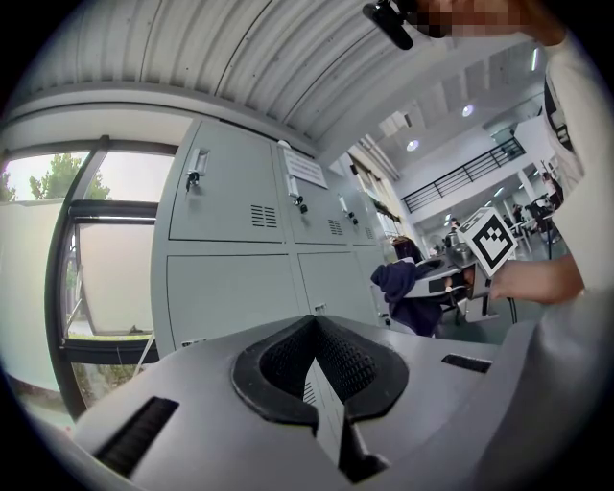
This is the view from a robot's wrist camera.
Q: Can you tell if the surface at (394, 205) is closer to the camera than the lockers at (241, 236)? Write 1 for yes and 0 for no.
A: 0
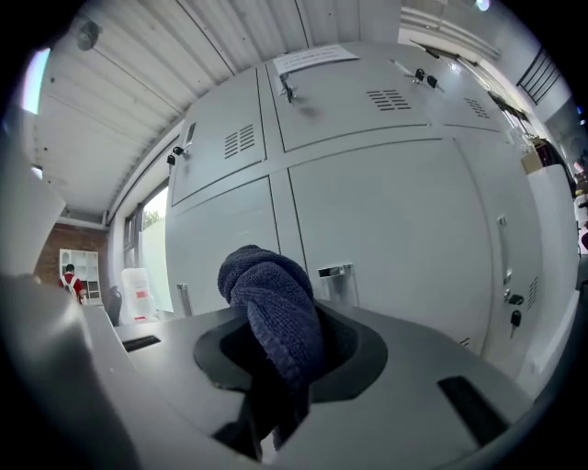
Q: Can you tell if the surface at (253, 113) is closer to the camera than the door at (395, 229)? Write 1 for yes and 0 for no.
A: 0
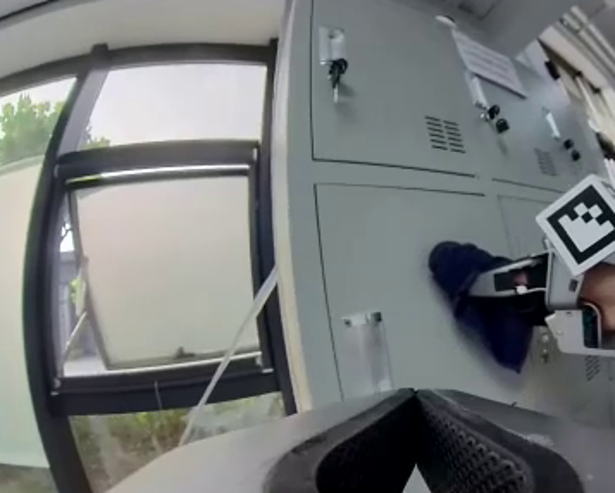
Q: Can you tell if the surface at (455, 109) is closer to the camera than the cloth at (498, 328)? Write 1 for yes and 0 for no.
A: 0
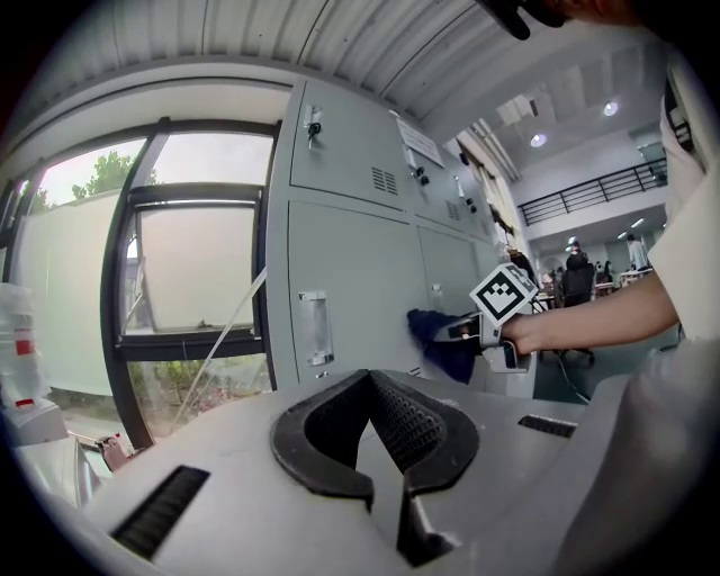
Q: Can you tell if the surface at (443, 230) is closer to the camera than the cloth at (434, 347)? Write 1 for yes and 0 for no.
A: 0
